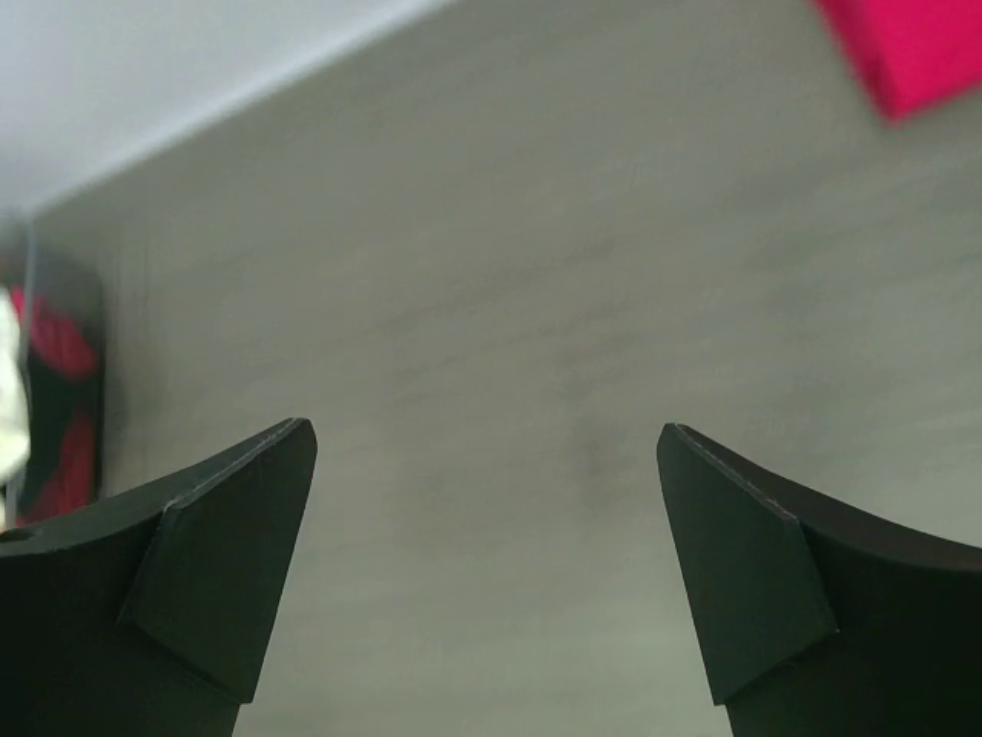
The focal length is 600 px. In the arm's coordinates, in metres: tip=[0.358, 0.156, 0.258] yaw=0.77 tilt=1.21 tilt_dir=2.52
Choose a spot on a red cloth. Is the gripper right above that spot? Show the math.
Red cloth: at (915, 49)
Going straight down, the gripper lands at: (656, 503)
Gap right in the image ≈ 0.165 m
Gap up in the image ≈ 0.246 m
Image right, in the arm's axes = (cos(yaw), sin(yaw)) = (cos(0.77), sin(0.77)) = (0.718, 0.696)
Image up, in the arm's axes = (-sin(yaw), cos(yaw)) = (-0.696, 0.718)
Move = gap right · image right + gap up · image up = 0.165 · (0.718, 0.696) + 0.246 · (-0.696, 0.718) = (-0.053, 0.291) m
New position = tip + move = (0.358, 0.156) + (-0.053, 0.291) = (0.305, 0.447) m
Distance to move = √((-0.053)² + 0.291²) = 0.296 m
Lined up (within 0.02 m)? 0.296 ≥ 0.02, so no
